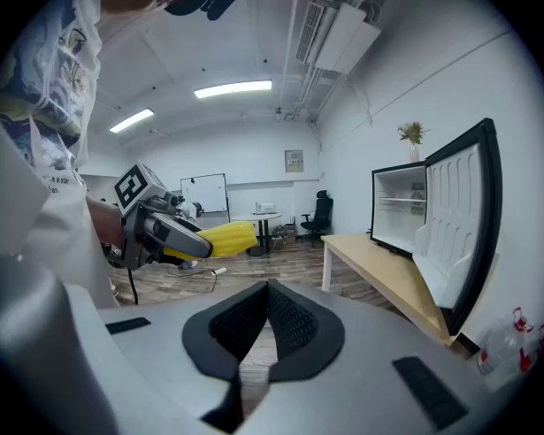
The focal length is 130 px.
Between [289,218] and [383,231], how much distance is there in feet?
8.45

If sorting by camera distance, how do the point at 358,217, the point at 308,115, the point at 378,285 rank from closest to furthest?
the point at 378,285 < the point at 358,217 < the point at 308,115

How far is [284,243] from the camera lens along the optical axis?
9.941 ft

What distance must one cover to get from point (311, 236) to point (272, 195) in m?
1.41

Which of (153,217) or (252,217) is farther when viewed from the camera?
(252,217)

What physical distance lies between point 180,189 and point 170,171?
0.61m

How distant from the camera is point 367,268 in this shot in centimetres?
53.0

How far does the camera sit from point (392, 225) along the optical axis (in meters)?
0.77

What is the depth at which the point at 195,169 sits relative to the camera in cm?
295.0

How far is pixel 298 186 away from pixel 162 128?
3.80 m

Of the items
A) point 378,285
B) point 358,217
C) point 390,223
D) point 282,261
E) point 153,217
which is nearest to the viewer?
point 153,217

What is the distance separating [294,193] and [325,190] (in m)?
0.75

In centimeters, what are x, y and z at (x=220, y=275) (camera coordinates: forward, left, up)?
(184.1, 76.5, -87.0)

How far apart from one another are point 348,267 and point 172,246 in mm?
2292

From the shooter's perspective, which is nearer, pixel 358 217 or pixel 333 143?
pixel 358 217

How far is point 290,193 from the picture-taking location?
10.625ft

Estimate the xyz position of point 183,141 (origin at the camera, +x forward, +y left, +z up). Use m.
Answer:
(2.798, 2.272, 1.955)

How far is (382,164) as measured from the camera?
129.6 centimetres

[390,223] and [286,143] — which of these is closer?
[390,223]

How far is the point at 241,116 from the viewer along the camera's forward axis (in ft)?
8.66

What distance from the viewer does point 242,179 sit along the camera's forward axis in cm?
309.2

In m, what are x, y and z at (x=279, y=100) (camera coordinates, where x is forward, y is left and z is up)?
(2.146, -0.168, 2.315)

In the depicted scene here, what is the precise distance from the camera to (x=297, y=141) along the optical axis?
3.03 metres
